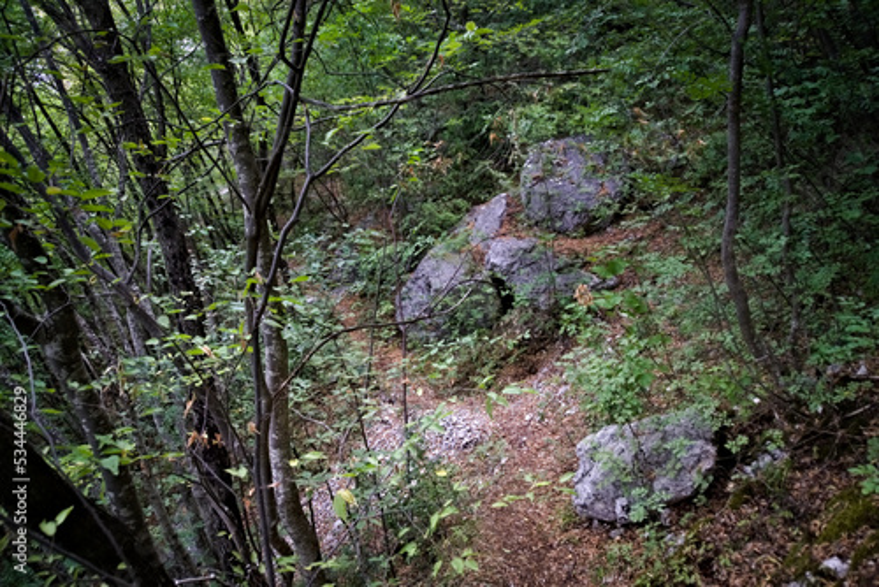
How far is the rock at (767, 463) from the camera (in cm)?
346.7
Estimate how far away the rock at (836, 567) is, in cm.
253.9
